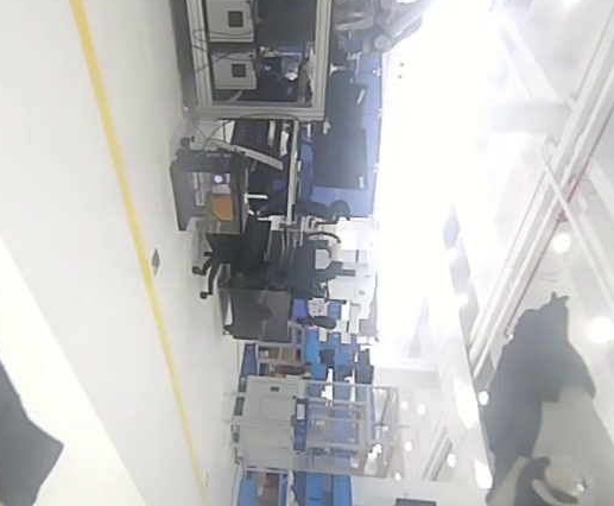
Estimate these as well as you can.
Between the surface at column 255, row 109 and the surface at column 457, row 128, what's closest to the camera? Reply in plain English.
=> That would be the surface at column 255, row 109.
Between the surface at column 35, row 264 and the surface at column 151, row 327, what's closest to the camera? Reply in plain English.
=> That would be the surface at column 35, row 264.
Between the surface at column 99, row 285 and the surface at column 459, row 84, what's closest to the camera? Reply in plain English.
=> That would be the surface at column 99, row 285.
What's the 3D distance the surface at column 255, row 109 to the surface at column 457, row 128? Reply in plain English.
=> 3.84 m or so.
